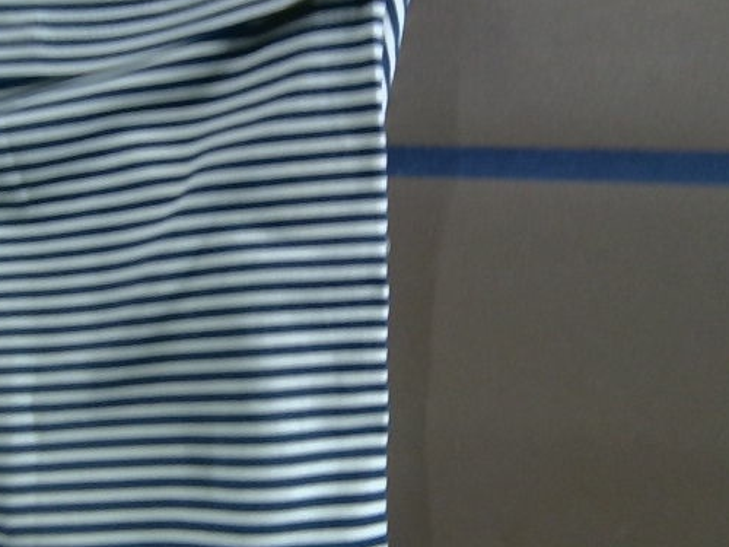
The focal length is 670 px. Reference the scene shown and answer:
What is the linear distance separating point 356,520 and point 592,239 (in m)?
0.107

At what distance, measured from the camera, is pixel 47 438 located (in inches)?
8.52

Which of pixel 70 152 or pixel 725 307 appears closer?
pixel 725 307

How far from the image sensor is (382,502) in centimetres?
19.8

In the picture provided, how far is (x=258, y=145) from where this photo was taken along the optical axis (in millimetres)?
204

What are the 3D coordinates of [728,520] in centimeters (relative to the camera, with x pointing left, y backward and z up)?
(-10.0, -19.2, -6.8)

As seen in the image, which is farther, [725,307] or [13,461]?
[13,461]

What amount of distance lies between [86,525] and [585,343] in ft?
0.541

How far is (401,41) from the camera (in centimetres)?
20.9

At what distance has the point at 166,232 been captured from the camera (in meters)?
0.210

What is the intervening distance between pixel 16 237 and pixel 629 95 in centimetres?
19.8

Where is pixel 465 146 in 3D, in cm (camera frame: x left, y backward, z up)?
(-3.1, -20.5, 3.8)

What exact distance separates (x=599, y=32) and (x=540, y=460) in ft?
0.415

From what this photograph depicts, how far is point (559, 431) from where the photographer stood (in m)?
0.199

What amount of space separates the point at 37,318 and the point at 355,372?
0.355 ft

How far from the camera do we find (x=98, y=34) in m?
0.217

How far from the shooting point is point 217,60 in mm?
210

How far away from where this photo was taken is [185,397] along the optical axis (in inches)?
8.15

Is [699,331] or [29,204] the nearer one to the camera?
[699,331]

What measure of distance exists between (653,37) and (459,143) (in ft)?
0.206

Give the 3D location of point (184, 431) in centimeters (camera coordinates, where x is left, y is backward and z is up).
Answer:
(5.6, -20.7, -4.9)
